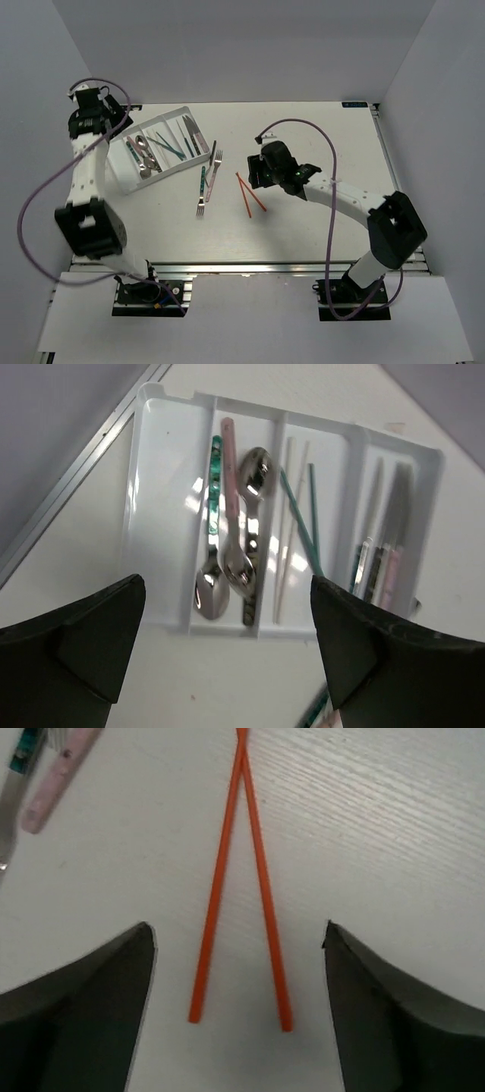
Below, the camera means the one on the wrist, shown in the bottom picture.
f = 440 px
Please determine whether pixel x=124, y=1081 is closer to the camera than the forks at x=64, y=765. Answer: yes
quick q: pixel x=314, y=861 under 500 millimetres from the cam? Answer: yes
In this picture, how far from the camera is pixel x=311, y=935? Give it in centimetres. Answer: Looks like 26.0 centimetres.
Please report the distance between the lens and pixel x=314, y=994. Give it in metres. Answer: 0.262 metres.
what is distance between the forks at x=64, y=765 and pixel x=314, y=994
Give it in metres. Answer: Estimated: 0.211 metres.
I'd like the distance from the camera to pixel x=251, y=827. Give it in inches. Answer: It's about 10.3 inches away.
